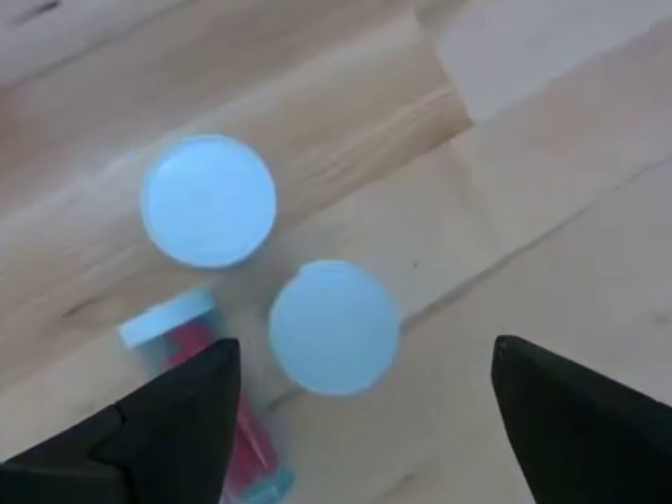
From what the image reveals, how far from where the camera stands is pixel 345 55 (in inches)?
6.79

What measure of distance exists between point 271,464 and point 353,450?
0.095 ft

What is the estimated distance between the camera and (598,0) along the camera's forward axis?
19.2 centimetres

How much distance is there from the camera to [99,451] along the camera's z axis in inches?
2.34

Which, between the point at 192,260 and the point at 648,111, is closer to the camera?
the point at 192,260

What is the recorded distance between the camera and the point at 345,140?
170mm

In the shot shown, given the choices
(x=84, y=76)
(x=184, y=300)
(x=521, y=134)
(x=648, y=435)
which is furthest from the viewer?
(x=521, y=134)

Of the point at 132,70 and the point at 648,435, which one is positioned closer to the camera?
the point at 648,435

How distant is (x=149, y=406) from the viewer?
0.236 feet

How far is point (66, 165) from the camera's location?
0.502ft

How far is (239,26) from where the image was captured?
0.546ft

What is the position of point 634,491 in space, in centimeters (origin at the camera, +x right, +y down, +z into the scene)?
(3.8, 3.1, 6.6)

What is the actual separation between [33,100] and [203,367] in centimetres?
11.4

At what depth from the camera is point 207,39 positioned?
0.164 meters

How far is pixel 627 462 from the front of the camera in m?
0.067

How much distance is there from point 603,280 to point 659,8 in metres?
0.104

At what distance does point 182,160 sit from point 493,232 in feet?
0.373

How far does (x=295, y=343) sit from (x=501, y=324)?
0.317ft

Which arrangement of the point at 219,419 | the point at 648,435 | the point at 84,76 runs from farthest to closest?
the point at 84,76
the point at 219,419
the point at 648,435

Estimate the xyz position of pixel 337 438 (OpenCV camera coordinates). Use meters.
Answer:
(0.000, 0.059, 0.162)

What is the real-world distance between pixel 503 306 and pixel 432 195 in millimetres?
44

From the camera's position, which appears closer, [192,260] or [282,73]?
[192,260]

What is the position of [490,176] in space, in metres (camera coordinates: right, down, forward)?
(0.052, -0.025, 0.179)
